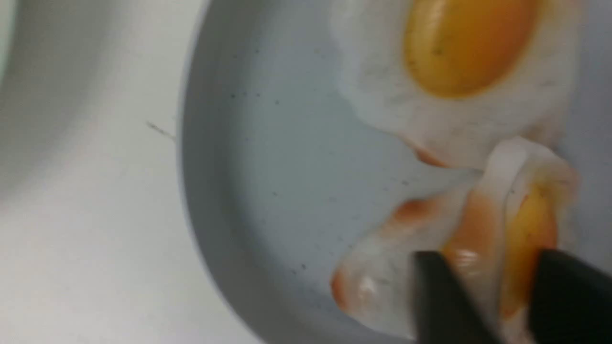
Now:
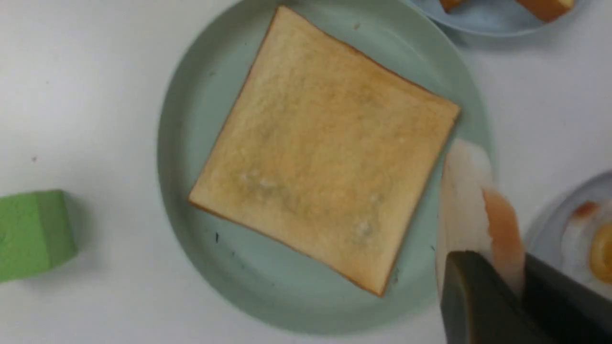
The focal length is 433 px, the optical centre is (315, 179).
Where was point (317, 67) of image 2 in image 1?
out of view
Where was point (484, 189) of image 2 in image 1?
moved
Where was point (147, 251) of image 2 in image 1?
out of view
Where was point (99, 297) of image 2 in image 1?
out of view
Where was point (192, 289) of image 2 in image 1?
out of view
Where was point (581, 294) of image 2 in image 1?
on the gripper
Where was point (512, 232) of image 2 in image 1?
on the gripper
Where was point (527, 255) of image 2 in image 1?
on the gripper
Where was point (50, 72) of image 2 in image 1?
out of view
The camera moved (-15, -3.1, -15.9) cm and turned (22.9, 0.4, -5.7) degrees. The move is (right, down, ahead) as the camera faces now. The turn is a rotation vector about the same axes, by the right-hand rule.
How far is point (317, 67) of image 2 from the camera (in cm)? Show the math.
In image 1: out of view, so can't triangulate
Depth ≈ 23.4 cm
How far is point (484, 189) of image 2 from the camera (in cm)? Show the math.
In image 1: it moved, so can't triangulate
Depth ≈ 11.4 cm
